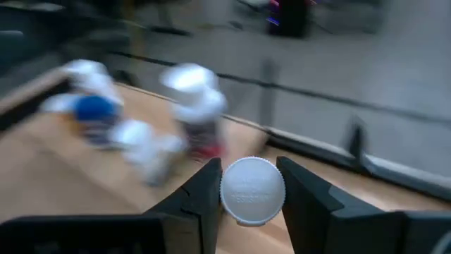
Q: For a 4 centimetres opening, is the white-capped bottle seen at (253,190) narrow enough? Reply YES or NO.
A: YES
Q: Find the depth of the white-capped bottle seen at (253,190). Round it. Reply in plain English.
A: The white-capped bottle seen at (253,190) appears at a camera distance of 9 centimetres.
